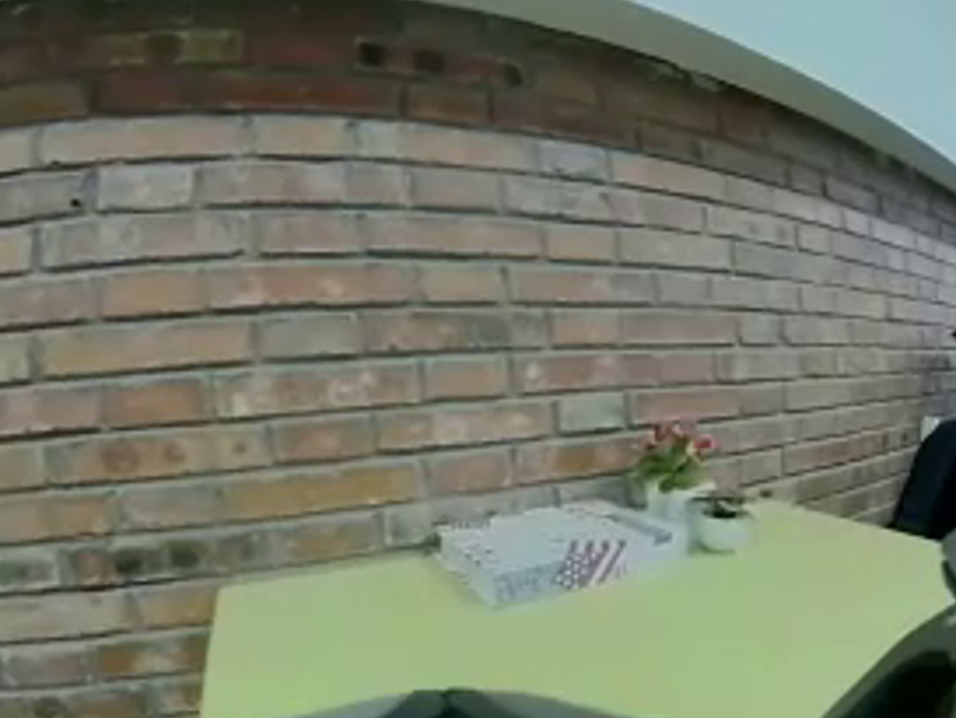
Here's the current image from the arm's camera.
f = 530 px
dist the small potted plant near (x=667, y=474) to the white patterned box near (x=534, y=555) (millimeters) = 222
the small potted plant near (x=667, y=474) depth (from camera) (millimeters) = 618
